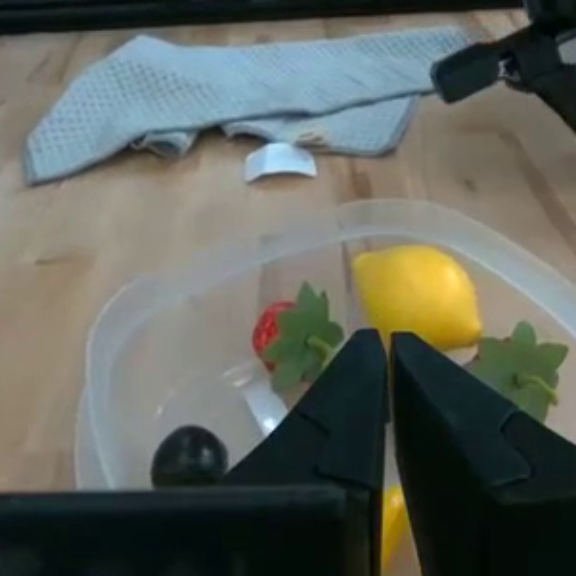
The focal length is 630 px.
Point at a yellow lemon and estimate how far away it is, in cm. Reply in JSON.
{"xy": [414, 284], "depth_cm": 23.8}
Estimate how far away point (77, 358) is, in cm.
27.7
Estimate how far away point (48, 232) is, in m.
0.36
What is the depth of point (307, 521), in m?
0.04
